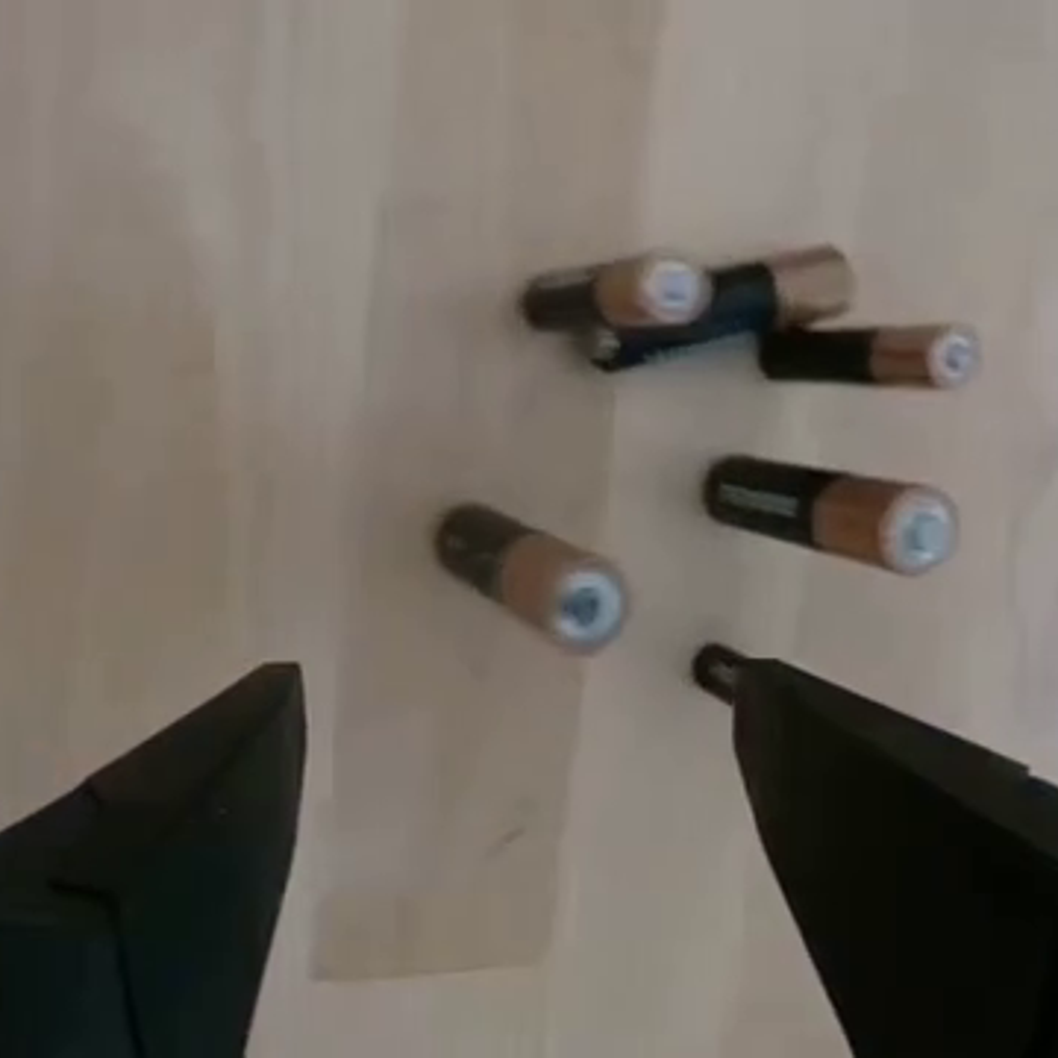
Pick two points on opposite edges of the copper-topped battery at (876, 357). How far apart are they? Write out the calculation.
Actual size ≈ 3.8 cm
Edge pixels: (759, 357), (980, 357)
Apparent size = 980 - 759 = 221 px
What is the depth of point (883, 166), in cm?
17.3
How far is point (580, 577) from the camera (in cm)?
12.3
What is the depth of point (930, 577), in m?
0.192
